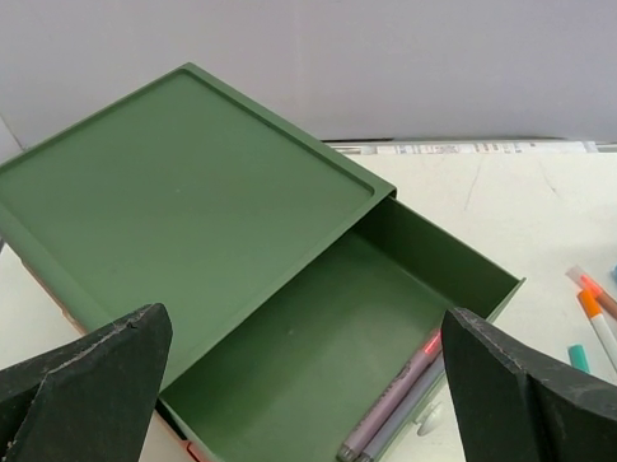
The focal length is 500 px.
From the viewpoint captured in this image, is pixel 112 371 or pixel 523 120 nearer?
pixel 112 371

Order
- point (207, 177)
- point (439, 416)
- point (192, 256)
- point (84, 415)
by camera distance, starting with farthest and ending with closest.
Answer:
point (439, 416)
point (207, 177)
point (192, 256)
point (84, 415)

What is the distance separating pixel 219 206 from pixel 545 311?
1.200ft

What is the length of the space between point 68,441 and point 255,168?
243mm

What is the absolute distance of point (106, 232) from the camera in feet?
0.957

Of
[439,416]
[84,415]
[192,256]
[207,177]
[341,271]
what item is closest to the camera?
[84,415]

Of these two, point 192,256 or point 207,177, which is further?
point 207,177

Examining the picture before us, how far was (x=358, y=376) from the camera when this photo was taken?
1.006 feet

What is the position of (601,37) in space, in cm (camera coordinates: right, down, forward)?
(33.5, -22.1, 57.1)

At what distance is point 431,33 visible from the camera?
0.571 m

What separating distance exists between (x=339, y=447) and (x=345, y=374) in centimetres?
4.4

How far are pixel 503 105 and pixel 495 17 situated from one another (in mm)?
124

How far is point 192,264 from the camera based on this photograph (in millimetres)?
278

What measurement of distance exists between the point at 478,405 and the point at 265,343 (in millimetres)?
218

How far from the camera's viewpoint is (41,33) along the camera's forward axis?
570 millimetres

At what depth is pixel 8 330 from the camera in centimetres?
50.7

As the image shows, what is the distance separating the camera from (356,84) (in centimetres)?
62.6

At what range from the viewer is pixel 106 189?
1.027ft

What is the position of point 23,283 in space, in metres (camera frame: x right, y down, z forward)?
(-0.309, 0.057, 0.543)

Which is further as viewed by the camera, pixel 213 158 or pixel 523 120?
pixel 523 120

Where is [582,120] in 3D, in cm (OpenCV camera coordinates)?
(36.5, -14.7, 66.2)

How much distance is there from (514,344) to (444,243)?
204 mm

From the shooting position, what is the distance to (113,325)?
12.4cm
